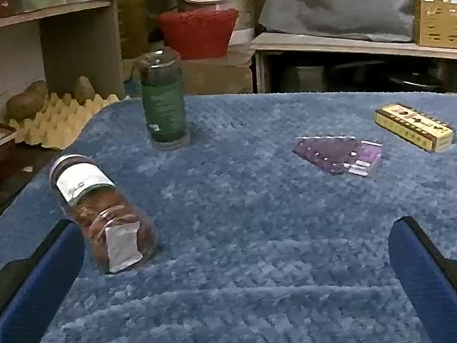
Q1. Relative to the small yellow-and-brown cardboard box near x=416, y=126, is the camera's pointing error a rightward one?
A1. no

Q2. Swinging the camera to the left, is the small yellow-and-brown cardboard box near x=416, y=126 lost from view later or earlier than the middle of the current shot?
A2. earlier

